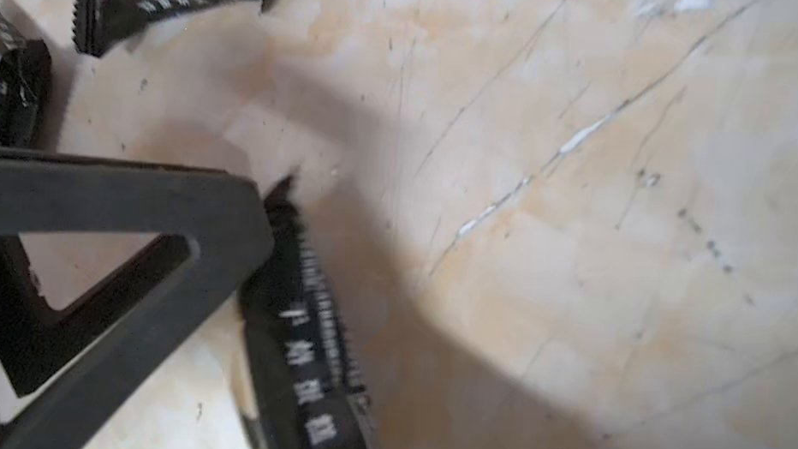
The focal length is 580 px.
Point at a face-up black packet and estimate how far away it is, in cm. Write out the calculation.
Pixel: (311, 423)
Endpoints: (251, 390), (352, 356)
Size in the image = sqrt((352 - 251)^2 + (390 - 356)^2) = 107 px
Actual size ≈ 2.2 cm
Depth = focal length * actual size / size in the image = 580 * 2.2 / 107 = 11.9 cm
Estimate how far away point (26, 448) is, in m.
0.096
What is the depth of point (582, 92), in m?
0.127
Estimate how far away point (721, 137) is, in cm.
11.2
